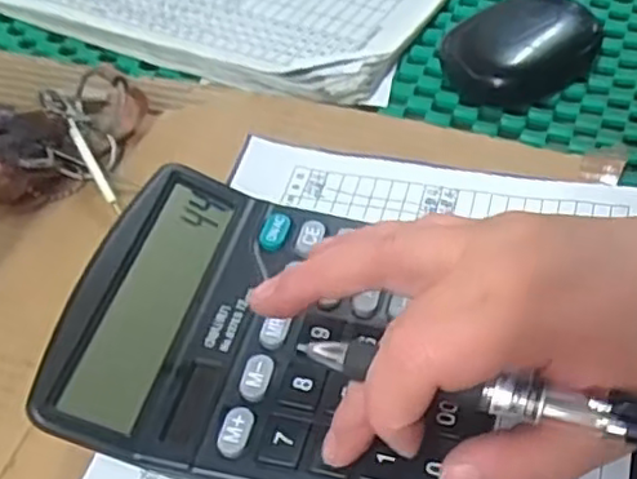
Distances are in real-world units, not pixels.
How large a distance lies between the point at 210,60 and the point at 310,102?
6.7cm

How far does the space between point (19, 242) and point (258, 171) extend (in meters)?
0.109

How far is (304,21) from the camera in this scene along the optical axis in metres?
0.463

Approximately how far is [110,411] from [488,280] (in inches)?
5.18

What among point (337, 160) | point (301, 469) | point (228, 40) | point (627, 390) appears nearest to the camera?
point (627, 390)

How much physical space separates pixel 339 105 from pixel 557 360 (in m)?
0.246

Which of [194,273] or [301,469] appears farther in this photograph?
[194,273]

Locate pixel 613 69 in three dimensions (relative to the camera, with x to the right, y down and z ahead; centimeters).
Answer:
(16.8, -9.8, 41.9)

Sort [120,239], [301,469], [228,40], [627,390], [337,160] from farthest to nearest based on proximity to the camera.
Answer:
[228,40] → [337,160] → [120,239] → [301,469] → [627,390]

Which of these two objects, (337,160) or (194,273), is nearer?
(194,273)

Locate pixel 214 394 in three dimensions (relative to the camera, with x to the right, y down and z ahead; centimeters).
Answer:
(-3.3, 5.3, 26.6)

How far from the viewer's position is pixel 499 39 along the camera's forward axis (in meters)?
0.405

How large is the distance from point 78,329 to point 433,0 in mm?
309

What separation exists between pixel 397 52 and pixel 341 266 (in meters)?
0.226

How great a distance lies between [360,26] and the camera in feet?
1.493

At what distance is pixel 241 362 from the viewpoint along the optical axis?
0.272m

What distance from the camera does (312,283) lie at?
243 mm

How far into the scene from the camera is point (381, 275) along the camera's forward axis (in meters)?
0.237

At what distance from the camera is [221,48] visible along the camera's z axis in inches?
17.88

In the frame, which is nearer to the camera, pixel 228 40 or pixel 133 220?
pixel 133 220

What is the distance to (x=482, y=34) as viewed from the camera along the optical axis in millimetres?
413

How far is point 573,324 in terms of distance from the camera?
19.8 cm

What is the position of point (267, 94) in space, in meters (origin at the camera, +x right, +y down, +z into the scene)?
(-0.023, -0.074, 0.431)
